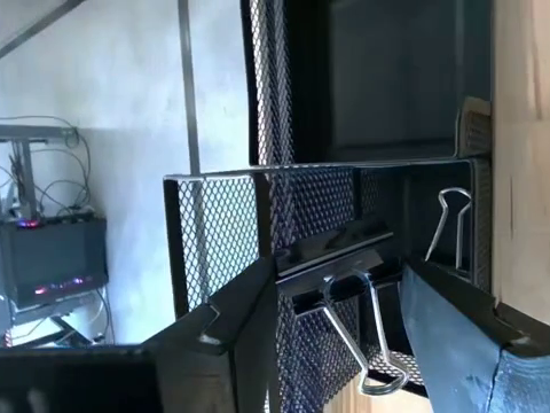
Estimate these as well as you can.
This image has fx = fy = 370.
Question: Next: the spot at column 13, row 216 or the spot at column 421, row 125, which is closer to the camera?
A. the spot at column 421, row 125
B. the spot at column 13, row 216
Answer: A

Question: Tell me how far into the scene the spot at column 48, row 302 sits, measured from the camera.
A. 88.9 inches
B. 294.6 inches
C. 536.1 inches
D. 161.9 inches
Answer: A

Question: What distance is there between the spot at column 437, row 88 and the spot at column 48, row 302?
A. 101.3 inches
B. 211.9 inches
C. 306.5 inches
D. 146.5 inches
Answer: A

